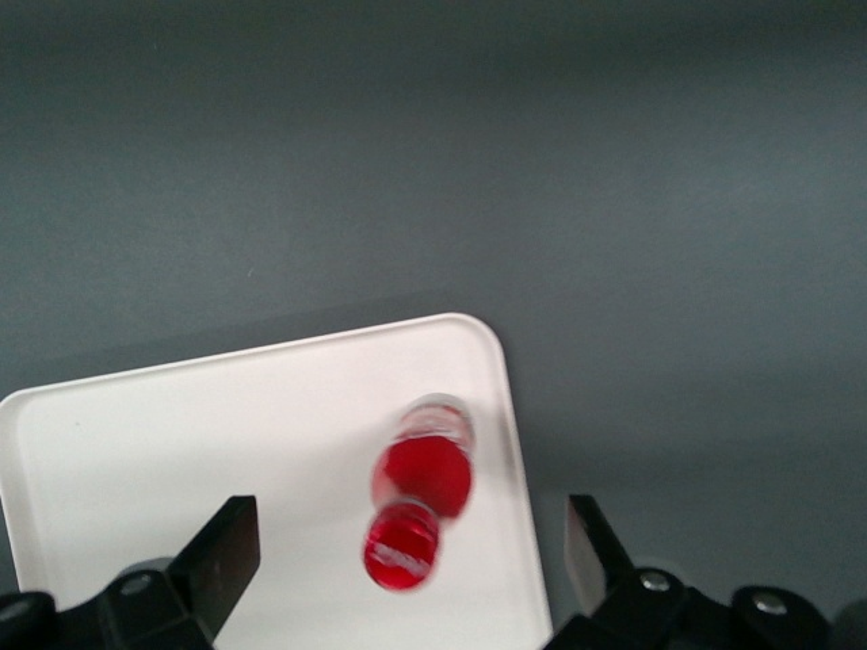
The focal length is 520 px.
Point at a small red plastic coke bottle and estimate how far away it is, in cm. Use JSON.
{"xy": [423, 473], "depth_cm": 23.9}
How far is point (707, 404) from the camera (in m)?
0.35
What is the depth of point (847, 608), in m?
0.35
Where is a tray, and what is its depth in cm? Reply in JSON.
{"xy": [122, 461], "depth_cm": 37.6}
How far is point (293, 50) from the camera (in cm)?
35.7
